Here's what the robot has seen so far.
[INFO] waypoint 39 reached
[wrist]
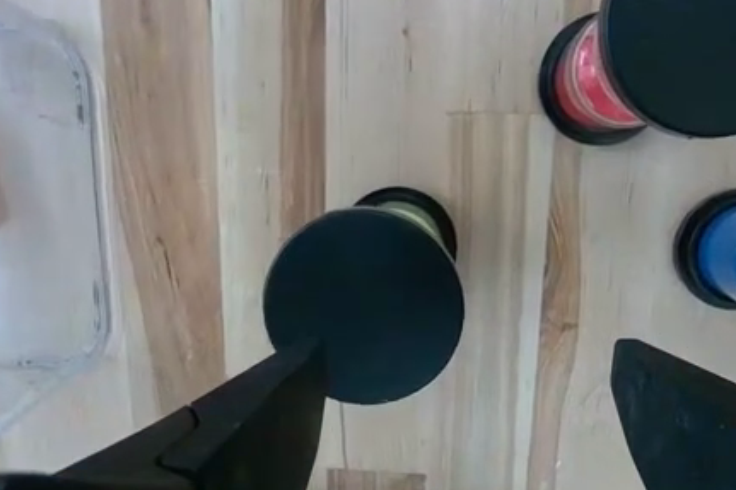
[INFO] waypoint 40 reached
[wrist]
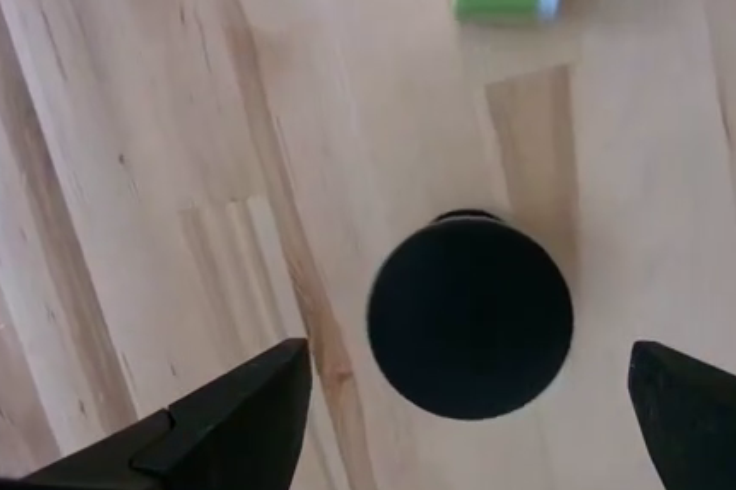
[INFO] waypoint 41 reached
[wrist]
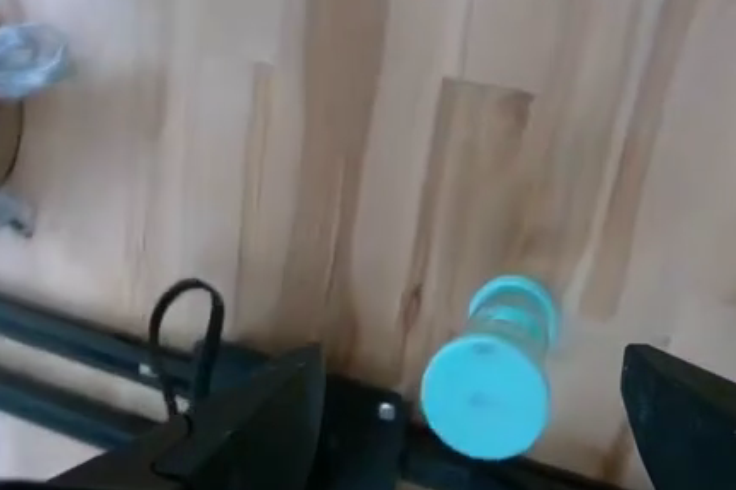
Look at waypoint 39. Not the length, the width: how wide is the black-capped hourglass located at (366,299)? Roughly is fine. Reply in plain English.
That'd be about 0.05 m.

